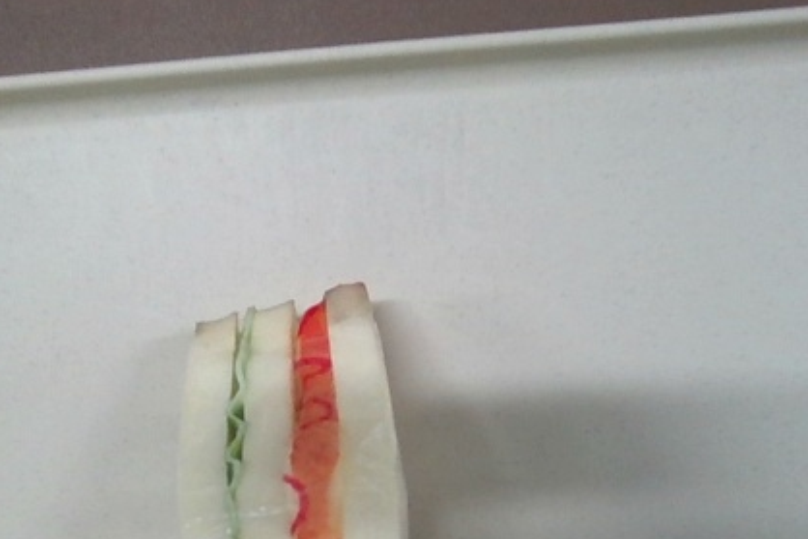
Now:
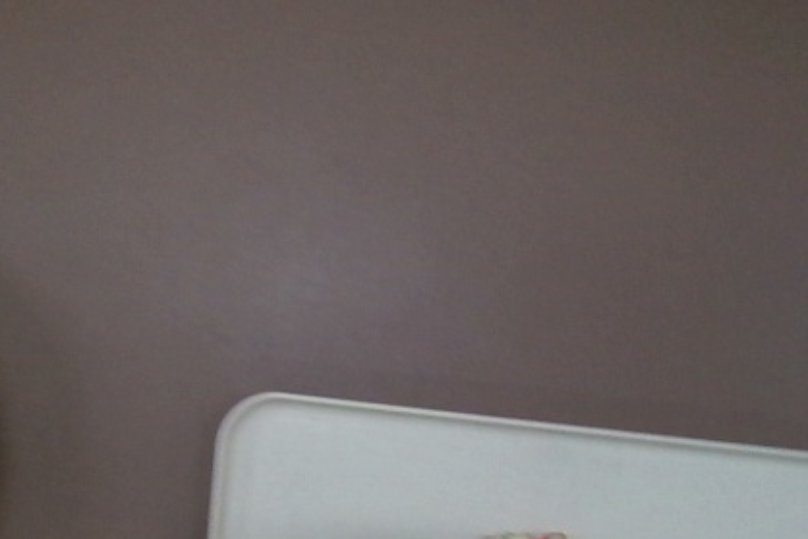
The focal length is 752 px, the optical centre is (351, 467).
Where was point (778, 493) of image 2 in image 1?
[802, 124]
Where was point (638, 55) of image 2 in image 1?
out of view
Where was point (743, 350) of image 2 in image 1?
out of view
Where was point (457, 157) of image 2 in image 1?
out of view
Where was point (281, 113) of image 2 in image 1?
out of view
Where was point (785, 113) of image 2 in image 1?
out of view
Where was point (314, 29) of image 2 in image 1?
out of view
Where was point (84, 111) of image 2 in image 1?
out of view
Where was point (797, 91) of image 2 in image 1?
out of view
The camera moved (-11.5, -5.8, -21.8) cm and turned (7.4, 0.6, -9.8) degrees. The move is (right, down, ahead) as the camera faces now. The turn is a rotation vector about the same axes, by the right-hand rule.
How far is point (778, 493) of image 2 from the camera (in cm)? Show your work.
Same point in image 1: (802, 124)
Lens distortion: small
Without the rotation = (802, 124) rotated by (-7.4, -0.6, 9.8) degrees = (814, 312)
Parallax in y = 312 - 493 = -181 px
Pixels from centre = 312 - 467 = -155 px
Depth = (focal length * move down - pixels from centre * move ahead) / parallax = (752 * (-5.8) - (-155) * (-21.8)) / (-181) = (-4361.6 - 3379) / (-181) = -7740.6 / (-181) = 42.8 cm
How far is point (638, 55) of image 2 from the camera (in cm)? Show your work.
Same point in image 1: out of view, so can't triangulate
Depth ~ 40.8 cm
